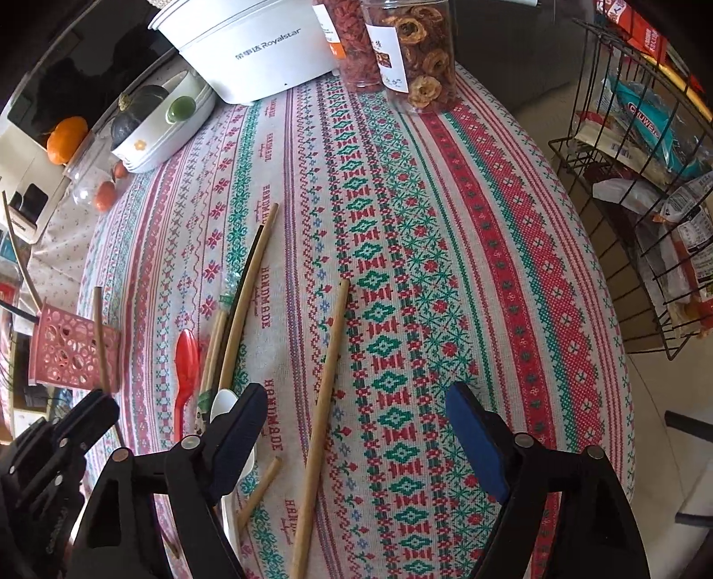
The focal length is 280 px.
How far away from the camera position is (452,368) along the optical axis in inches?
4.76

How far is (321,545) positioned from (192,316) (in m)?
0.172

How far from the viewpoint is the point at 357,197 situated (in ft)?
0.527

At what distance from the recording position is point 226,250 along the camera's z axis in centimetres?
17.9

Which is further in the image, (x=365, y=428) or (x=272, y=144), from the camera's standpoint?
(x=272, y=144)

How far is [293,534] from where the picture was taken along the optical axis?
0.116 meters

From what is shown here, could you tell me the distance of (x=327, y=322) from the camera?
0.142m

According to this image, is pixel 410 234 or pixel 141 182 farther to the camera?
pixel 141 182

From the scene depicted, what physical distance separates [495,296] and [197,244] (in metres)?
0.213

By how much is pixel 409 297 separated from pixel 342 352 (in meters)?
0.044

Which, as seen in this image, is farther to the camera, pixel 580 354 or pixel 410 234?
pixel 410 234

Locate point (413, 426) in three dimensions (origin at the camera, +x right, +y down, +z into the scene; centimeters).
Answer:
(2.6, 5.3, 11.9)

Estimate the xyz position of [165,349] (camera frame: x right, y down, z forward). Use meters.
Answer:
(-0.149, 0.028, 0.174)

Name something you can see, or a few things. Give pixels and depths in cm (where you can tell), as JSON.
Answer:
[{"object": "single wooden chopstick", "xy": [325, 392], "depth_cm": 12.9}, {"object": "basket", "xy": [71, 352]}]

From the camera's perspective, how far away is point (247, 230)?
7.00 inches

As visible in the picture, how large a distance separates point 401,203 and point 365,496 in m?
0.161

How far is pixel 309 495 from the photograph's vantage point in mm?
117

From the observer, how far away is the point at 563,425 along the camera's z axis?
94 millimetres
